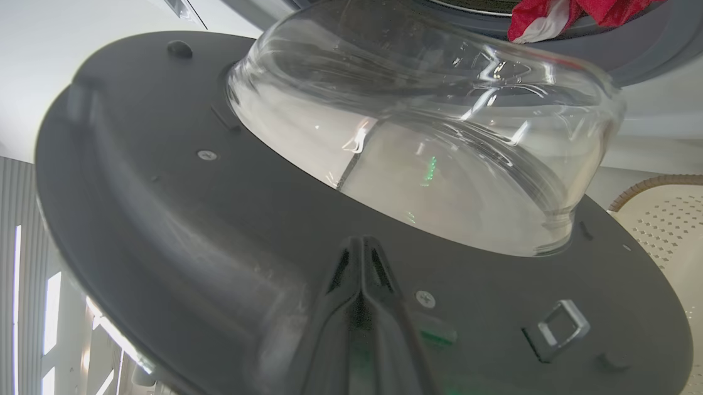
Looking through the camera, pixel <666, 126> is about 322 mm away.
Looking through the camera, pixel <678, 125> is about 311 mm away.
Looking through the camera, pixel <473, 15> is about 353 mm away.
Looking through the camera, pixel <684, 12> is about 245 mm away.
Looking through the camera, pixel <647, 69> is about 268 mm away.
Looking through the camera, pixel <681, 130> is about 310 mm away.
